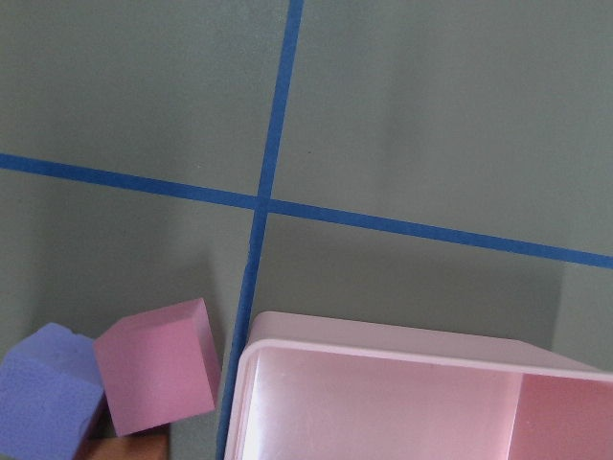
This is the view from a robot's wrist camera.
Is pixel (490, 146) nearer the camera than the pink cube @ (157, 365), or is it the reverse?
The pink cube @ (157, 365).
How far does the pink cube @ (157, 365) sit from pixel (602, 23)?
41.9 cm.
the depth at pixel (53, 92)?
30.2 cm.
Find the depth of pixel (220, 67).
31.5 cm.
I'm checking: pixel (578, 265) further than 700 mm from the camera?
Nope.
